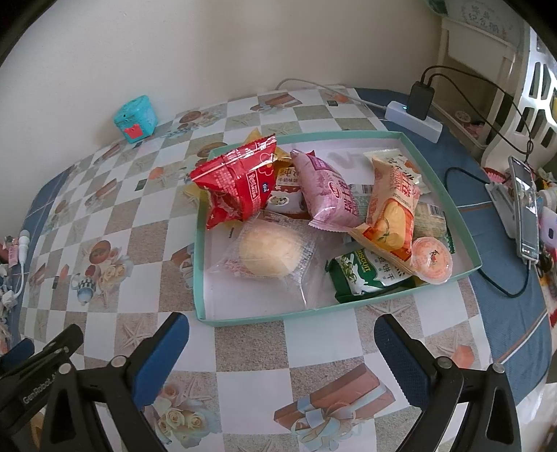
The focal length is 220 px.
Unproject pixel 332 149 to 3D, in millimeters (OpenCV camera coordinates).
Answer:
(78, -113, 307)

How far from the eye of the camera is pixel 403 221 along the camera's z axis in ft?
0.51

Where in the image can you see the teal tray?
[239, 318]

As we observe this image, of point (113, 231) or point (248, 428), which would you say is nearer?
point (248, 428)

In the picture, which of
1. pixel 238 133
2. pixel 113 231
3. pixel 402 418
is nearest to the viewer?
pixel 402 418

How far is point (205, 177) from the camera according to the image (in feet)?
0.49

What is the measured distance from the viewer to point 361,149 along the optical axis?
0.998 feet

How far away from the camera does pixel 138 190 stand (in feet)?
1.02

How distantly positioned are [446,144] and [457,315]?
327 mm

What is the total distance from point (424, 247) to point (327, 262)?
9.2 centimetres

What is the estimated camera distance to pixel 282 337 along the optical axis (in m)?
0.18

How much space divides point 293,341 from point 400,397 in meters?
0.11

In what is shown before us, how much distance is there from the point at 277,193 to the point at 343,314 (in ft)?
0.45

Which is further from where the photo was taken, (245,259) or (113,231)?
(113,231)

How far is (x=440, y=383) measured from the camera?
1.77 inches

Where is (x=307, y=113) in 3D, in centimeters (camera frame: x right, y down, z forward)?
(5.2, -21.2, 37.9)

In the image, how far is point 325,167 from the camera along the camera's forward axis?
205 mm

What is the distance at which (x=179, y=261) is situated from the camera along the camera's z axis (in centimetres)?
23.0
